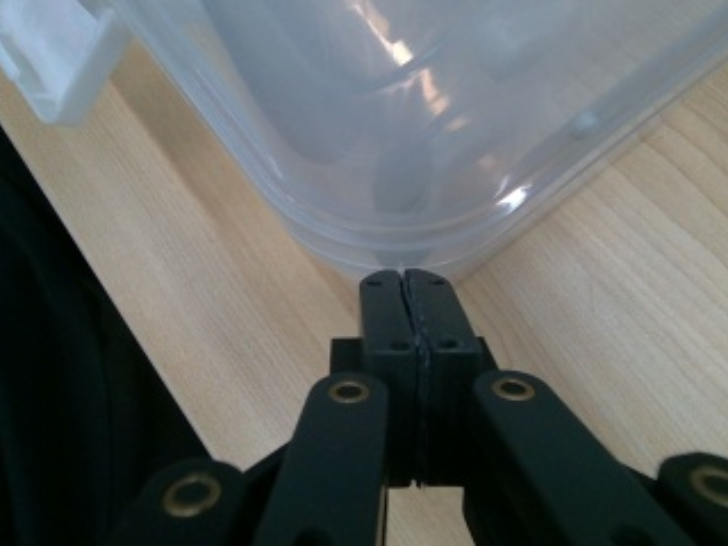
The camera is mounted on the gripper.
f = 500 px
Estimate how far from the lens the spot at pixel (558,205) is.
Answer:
21 cm
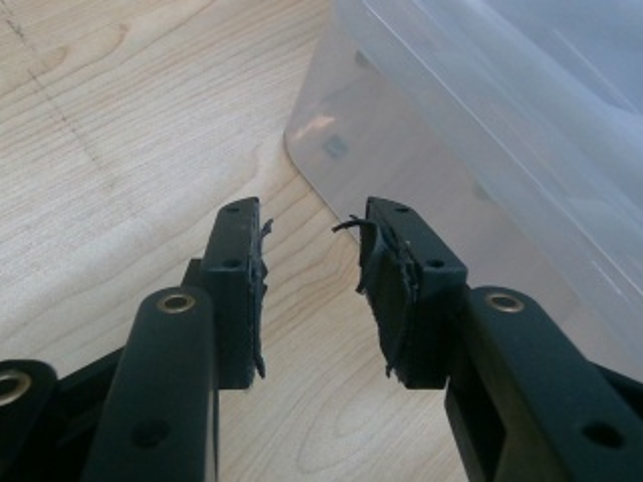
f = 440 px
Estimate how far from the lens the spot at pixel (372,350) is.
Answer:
20 cm
